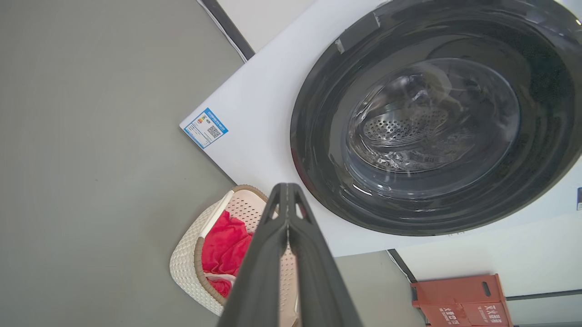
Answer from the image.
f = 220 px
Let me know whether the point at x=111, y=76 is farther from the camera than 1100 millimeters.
no

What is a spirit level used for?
It is used to check whether a surface is perfectly horizontal or vertical.

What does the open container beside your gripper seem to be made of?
It seems to be made of light-coloured plastic with small holes in its sides.

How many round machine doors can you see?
Just one.

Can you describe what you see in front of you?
I see a white front-loading washing machine with a large dark round door, tilted in my view. Next to it on a plain grey floor is a cream basket with red fabric inside, and a red box with white writing stands near the wall. My dark gripper reaches up from the bottom of the view.

